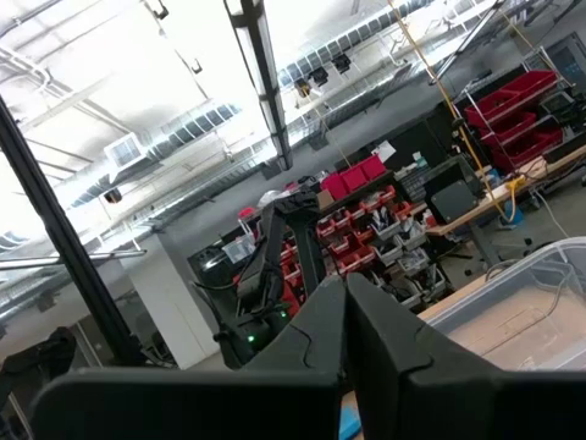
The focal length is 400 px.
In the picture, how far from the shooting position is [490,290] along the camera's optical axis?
1.318 feet

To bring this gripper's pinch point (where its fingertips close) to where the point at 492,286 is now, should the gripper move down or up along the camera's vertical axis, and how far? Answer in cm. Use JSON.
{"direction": "down", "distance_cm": 4.9}

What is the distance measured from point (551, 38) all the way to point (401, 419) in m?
5.918

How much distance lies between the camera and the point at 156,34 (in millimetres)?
2971

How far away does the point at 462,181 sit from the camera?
8.668 feet

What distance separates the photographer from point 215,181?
4.966 m

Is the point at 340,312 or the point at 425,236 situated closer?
the point at 340,312

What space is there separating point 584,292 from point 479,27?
5221 millimetres

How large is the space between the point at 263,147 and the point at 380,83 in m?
1.627

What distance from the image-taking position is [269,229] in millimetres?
746

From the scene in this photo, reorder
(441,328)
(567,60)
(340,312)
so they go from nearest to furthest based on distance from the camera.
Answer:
1. (340,312)
2. (441,328)
3. (567,60)

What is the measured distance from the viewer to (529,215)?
13.561 feet

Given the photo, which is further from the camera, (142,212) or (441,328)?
(142,212)

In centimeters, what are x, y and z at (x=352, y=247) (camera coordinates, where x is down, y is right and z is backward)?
(18.7, 40.2, -268.3)

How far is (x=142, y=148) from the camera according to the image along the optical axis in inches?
155.22

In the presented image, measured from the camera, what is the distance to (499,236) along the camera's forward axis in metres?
3.924

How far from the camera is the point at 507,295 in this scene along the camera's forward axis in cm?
40.3

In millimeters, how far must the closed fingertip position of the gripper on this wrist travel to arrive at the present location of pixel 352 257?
2588

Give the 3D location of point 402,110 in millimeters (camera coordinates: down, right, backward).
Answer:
(-1397, 1400, -5057)

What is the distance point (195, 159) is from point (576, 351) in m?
4.790

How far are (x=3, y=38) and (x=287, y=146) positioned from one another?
299.7cm

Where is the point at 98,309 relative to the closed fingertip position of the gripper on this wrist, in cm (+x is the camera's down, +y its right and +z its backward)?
(14.7, -37.4, -62.9)

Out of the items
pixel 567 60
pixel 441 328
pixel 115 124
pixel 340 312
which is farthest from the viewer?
pixel 567 60

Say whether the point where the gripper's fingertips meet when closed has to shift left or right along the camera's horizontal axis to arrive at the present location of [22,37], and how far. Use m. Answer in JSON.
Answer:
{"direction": "left", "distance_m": 1.705}

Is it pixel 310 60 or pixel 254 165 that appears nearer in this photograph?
pixel 310 60

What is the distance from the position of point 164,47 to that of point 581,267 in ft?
10.908

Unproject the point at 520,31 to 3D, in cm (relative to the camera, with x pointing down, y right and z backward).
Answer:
(-227.9, 275.2, -471.8)
